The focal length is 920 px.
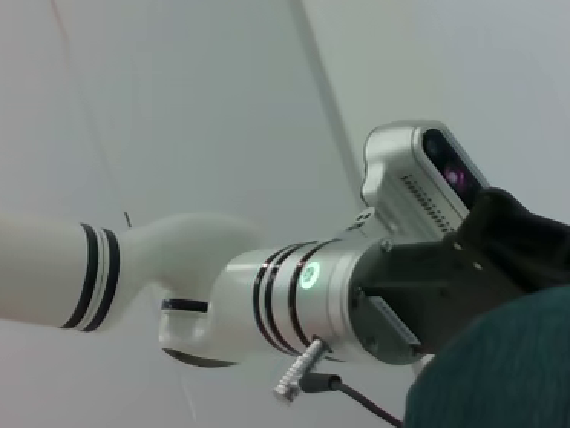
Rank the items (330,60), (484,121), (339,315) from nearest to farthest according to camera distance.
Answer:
1. (339,315)
2. (484,121)
3. (330,60)

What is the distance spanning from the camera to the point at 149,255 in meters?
0.502

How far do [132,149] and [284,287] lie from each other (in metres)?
0.982

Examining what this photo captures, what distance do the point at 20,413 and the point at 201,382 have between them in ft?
0.838

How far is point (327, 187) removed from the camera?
1.386 meters

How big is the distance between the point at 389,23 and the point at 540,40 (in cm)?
30.5

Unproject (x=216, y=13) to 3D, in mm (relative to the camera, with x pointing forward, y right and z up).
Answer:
(1400, -102, 301)

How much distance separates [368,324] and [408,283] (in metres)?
0.033

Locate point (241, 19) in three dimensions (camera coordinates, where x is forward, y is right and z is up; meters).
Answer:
(1.399, -0.065, 0.292)

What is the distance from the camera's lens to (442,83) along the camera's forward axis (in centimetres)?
99.7

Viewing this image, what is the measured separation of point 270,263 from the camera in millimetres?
455

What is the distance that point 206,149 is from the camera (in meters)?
1.386

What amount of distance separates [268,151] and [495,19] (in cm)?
58.5

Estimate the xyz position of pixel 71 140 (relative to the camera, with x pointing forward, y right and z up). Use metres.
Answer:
(1.378, -0.312, 0.108)

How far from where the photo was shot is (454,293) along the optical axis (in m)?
0.350

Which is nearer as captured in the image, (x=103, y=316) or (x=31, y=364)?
(x=103, y=316)

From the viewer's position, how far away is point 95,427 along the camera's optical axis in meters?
1.346

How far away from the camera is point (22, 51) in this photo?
1.386 meters

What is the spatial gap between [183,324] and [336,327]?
136 mm

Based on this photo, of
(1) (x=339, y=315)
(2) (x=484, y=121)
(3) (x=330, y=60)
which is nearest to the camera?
(1) (x=339, y=315)

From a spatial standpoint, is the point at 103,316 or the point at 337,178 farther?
the point at 337,178

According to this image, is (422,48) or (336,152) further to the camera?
(336,152)

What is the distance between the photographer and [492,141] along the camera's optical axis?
929mm
